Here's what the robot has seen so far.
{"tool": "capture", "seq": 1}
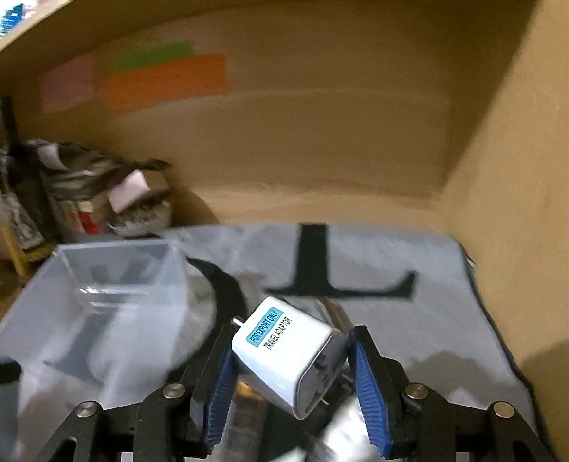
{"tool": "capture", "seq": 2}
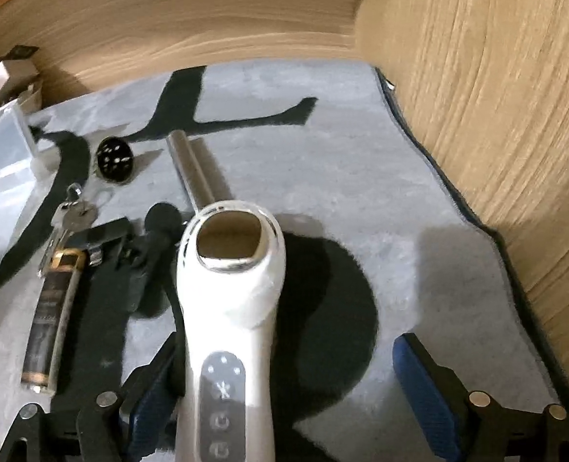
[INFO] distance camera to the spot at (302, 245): 5.8 inches.
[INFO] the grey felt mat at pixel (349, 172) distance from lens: 7.3 inches.
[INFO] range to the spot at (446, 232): 5.7 inches.
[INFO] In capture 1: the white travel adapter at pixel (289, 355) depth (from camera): 3.5 inches.
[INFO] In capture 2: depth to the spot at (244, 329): 3.8 inches.
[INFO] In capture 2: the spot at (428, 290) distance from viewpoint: 5.0 inches.
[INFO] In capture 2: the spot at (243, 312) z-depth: 3.8 inches.
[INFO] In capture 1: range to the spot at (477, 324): 9.7 inches.
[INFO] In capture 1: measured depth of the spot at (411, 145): 15.5 inches.
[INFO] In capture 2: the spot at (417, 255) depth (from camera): 5.5 inches.
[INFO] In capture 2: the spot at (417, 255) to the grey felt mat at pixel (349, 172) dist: 2.8 inches.
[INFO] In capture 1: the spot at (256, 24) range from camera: 13.3 inches.
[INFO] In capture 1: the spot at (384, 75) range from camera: 13.9 inches.
